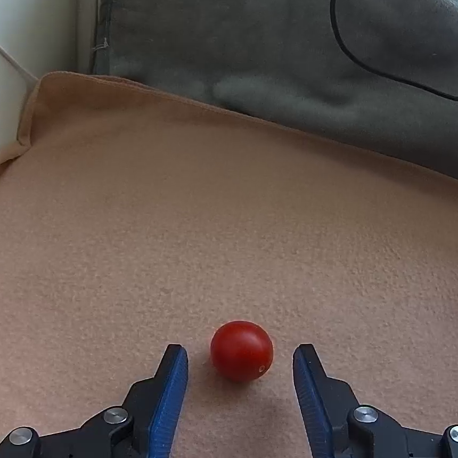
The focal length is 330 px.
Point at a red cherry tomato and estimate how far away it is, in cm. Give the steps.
Pixel: (242, 358)
Edges: (210, 351), (274, 351)
Size in the image = 274 − 210 = 64 px
True size ≈ 2.4 cm
Distance = focal length × true size / size in the image = 330 × 2.4 / 64 = 12.4 cm
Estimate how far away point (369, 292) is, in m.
0.175
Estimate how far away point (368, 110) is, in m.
0.234
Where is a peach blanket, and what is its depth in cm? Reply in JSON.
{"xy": [141, 245], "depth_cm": 16.3}
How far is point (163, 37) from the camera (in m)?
0.215
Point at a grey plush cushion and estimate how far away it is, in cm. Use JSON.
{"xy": [301, 22], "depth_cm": 19.3}
